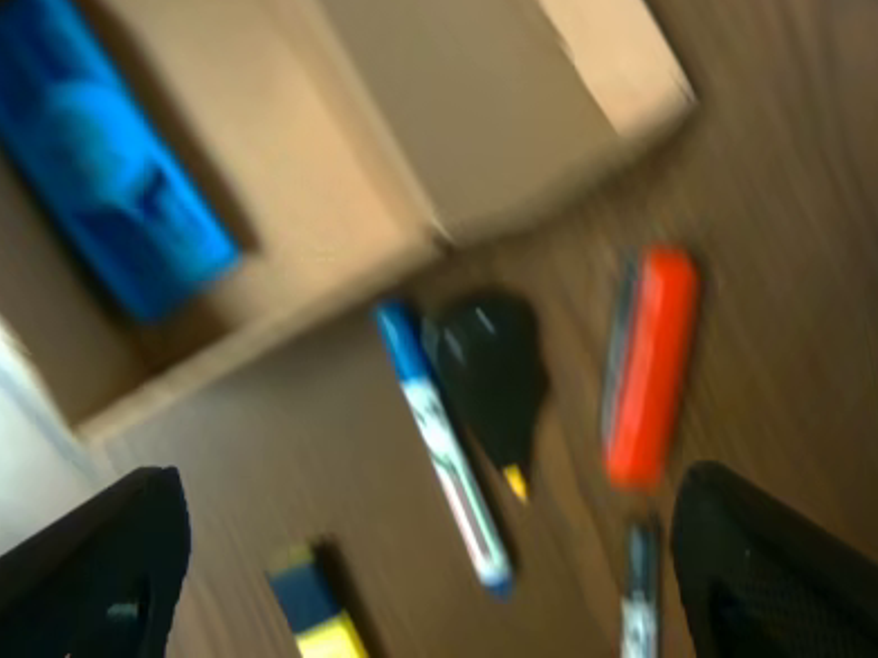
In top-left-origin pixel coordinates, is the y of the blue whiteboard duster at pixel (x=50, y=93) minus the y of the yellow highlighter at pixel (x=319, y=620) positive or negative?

negative

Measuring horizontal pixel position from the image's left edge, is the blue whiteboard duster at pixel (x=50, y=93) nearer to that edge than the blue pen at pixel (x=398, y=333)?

yes

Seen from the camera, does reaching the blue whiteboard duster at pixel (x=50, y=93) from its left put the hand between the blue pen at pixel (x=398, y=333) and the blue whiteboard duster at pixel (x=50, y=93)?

no

